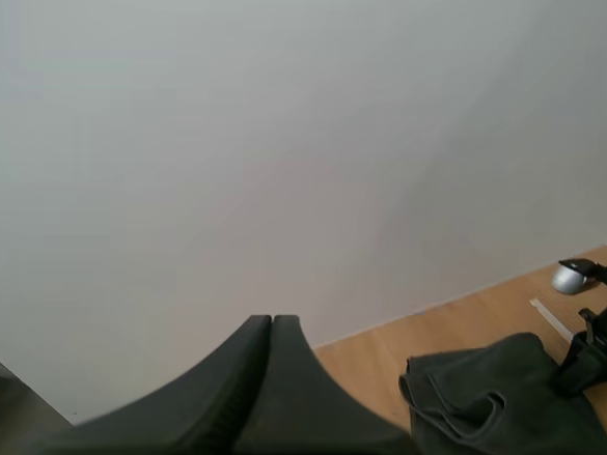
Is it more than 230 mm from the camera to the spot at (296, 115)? yep
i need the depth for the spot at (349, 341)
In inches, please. 27.4 in
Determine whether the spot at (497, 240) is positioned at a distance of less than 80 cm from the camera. yep
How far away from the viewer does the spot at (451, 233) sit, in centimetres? 57.3 cm
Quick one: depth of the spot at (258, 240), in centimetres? 56.2 cm
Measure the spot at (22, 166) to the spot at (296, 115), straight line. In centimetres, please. 34.5 cm
